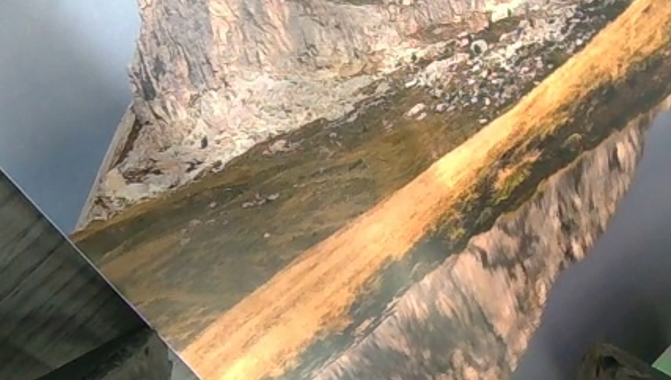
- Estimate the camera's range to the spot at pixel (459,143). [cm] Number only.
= 16.8
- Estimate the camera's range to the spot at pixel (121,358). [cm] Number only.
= 12.3
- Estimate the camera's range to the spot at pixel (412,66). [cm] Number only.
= 15.1
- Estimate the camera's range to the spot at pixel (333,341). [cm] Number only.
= 17.1
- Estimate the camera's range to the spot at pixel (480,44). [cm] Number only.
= 15.9
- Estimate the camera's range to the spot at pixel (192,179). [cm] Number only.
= 13.3
